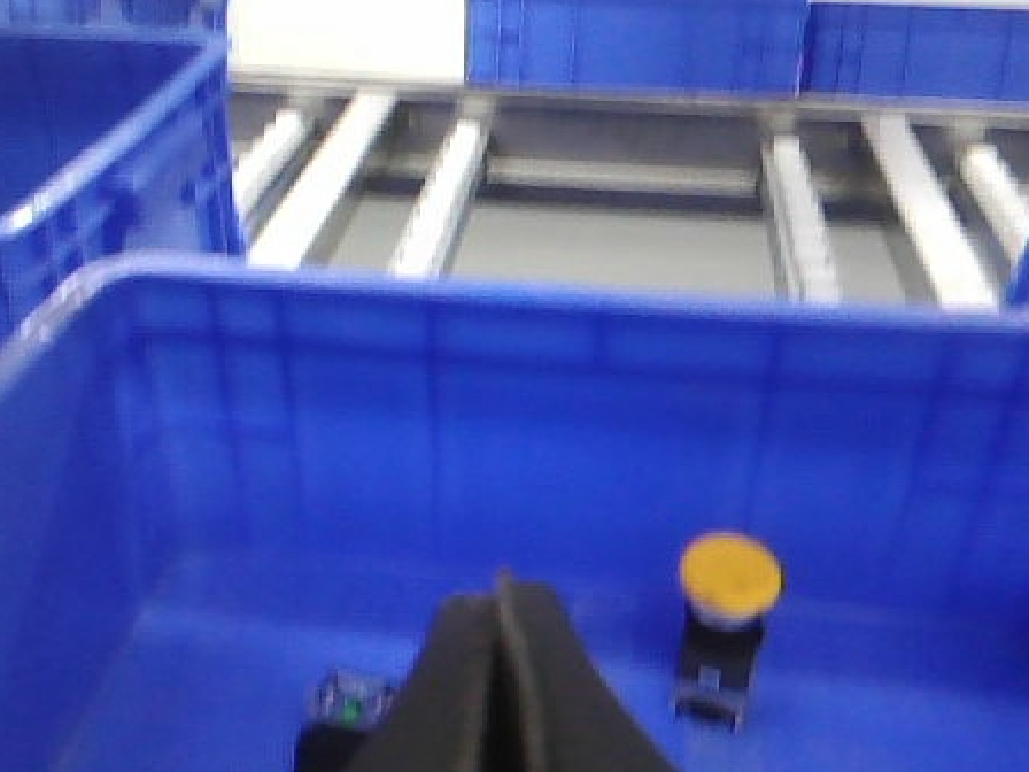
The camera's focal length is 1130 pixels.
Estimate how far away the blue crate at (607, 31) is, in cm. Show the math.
Physical size ≈ 41.7 cm
Edges: (468, 27), (803, 36)
Size in pixels = √((803 - 468)² + (36 - 27)²) = 335 px
Depth = focal length × physical size / size in pixels = 1130 × 41.7 / 335 = 140.7 cm
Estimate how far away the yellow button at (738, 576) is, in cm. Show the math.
Physical size ≈ 3.8 cm
Edges: (681, 576), (782, 576)
Size in pixels = 782 - 681 = 101 px
Depth = focal length × physical size / size in pixels = 1130 × 3.8 / 101 = 42.5 cm
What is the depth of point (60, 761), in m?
0.447
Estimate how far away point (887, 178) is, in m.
0.940
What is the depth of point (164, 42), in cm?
75.7
